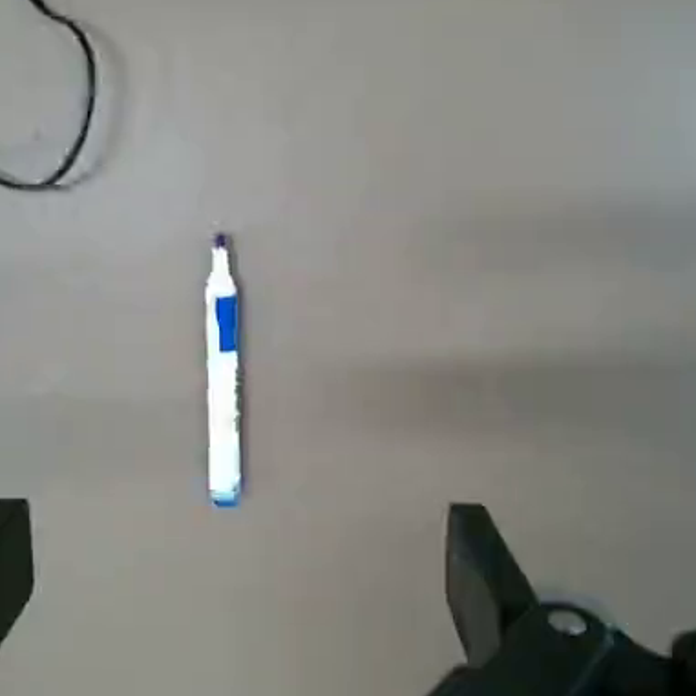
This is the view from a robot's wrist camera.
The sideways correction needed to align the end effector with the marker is 2.3 centimeters to the left.
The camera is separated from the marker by 35.6 centimeters.
